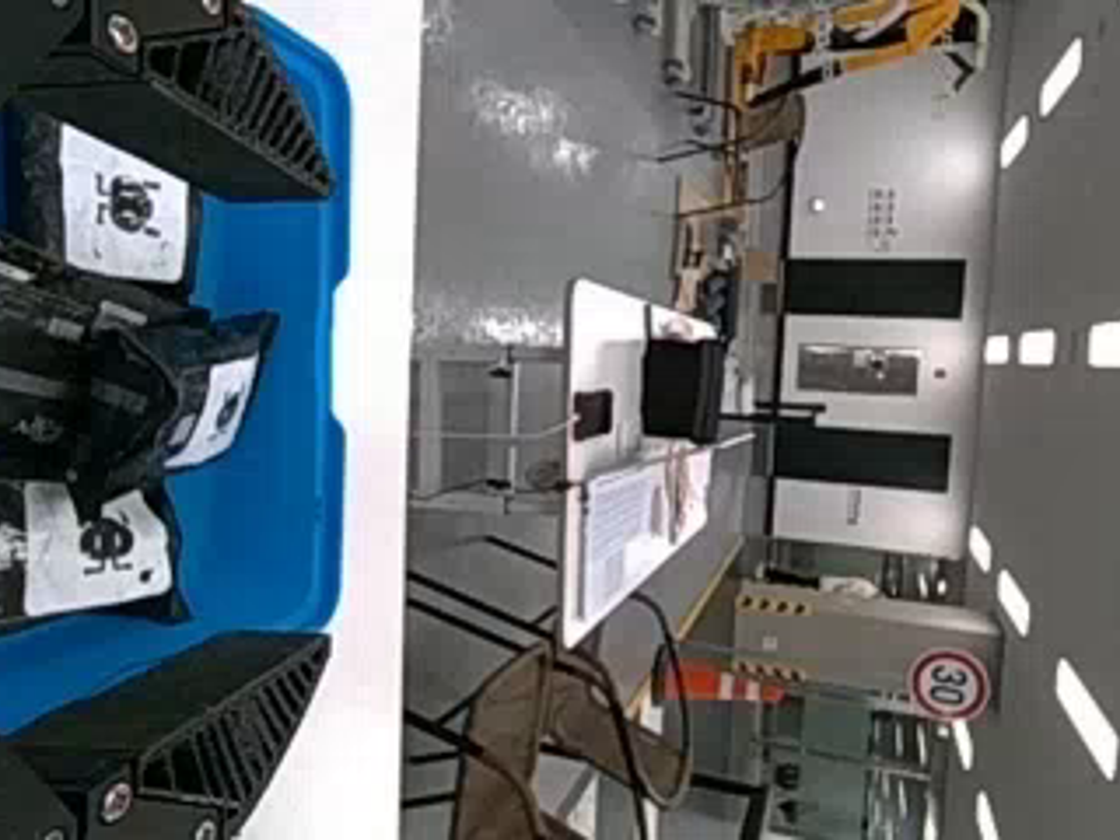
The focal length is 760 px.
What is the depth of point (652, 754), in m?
2.12
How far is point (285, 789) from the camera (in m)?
0.52
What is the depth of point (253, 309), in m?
0.43
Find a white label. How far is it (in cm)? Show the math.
Position in the image: (127, 222)
Opposite edges: (64, 204), (187, 204)
Size in the image = 187 - 64 = 123 px
Real size ≈ 5.3 cm
Distance from the camera = focal length × real size / size in the image = 760 × 5.3 / 123 = 32.7 cm
